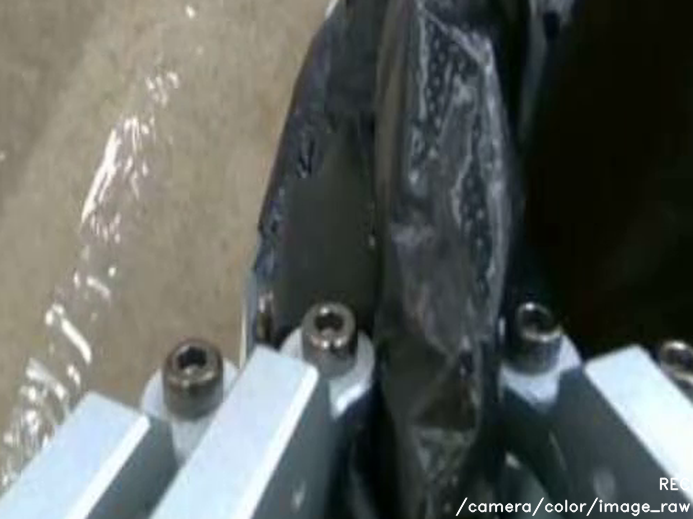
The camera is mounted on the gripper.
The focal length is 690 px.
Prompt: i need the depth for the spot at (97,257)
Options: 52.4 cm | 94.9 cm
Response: 52.4 cm

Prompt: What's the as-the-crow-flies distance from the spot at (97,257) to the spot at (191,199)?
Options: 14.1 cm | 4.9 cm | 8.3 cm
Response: 8.3 cm

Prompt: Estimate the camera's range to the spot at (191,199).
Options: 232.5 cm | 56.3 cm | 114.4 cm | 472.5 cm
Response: 56.3 cm

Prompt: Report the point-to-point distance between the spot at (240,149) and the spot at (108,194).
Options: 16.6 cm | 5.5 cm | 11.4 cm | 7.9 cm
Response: 11.4 cm

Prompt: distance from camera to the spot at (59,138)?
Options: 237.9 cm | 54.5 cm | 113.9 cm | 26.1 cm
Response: 54.5 cm

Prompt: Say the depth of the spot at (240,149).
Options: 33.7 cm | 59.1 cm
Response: 59.1 cm

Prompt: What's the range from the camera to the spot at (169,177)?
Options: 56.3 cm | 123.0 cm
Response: 56.3 cm

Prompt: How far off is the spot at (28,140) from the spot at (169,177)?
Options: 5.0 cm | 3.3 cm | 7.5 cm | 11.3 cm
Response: 11.3 cm

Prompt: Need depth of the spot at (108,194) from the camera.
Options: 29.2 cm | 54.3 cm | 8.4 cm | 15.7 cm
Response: 54.3 cm

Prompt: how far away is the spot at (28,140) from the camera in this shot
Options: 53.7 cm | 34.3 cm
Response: 53.7 cm

